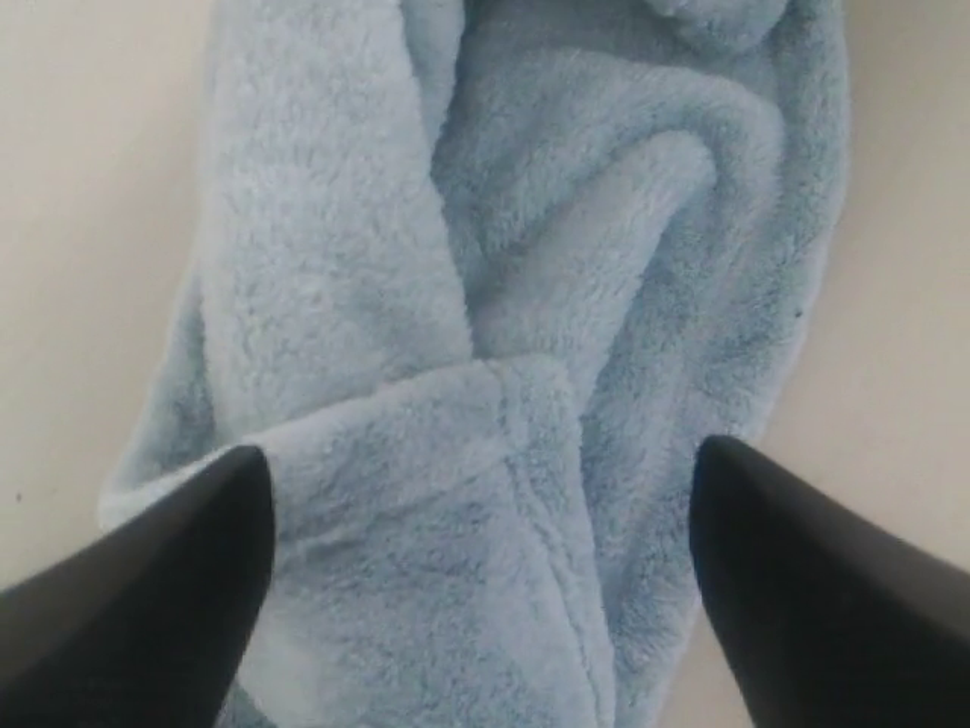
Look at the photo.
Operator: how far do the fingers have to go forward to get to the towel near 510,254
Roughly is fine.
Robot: The towel near 510,254 is 4 inches ahead.
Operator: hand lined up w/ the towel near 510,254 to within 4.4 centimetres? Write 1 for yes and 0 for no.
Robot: 1
